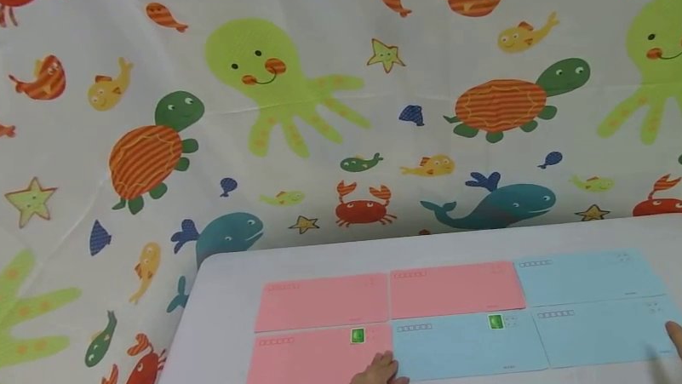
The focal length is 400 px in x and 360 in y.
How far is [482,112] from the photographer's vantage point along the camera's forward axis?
2.153ft

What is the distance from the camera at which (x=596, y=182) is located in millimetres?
716

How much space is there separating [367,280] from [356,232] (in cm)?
23.1

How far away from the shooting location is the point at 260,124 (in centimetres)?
72.4

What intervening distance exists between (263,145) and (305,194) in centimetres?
15.2

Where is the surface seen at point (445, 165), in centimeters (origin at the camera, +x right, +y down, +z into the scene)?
(20.4, -5.7, 76.1)

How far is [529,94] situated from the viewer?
62.3 cm

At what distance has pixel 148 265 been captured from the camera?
0.719 m

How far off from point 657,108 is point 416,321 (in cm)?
55.6

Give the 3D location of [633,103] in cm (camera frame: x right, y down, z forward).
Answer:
(47.1, -15.9, 59.8)

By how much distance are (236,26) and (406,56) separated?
0.252 meters

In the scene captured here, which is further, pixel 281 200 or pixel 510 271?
pixel 281 200

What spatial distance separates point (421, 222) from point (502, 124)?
33.4 cm

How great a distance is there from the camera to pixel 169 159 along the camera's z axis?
0.728 metres

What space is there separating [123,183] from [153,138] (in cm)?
9.4

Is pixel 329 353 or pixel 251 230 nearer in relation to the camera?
pixel 329 353

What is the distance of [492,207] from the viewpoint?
0.823 metres

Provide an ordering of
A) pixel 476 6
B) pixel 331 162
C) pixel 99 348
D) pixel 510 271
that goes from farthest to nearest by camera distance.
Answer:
pixel 331 162, pixel 510 271, pixel 99 348, pixel 476 6

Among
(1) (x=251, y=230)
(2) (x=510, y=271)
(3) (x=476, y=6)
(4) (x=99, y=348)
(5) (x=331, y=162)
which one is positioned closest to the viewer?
(3) (x=476, y=6)

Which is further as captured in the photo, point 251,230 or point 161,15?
point 251,230

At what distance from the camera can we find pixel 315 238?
0.939 metres

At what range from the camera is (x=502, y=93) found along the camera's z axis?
629mm

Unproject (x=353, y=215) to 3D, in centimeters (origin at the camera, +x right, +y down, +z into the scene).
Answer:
(3.0, 6.0, 90.0)
